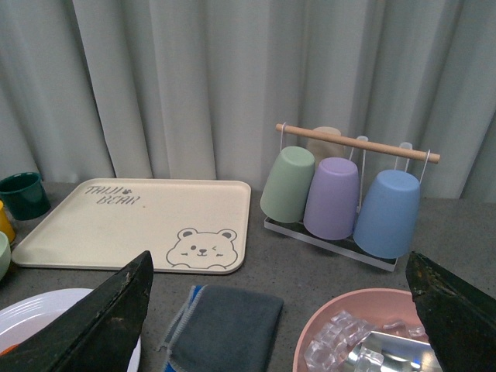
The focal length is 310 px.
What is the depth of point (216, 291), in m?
0.417
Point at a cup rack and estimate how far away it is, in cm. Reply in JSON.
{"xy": [345, 247], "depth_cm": 49.9}
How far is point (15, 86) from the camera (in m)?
0.616
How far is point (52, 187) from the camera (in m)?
0.710
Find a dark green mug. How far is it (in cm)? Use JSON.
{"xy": [23, 195], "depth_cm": 58.1}
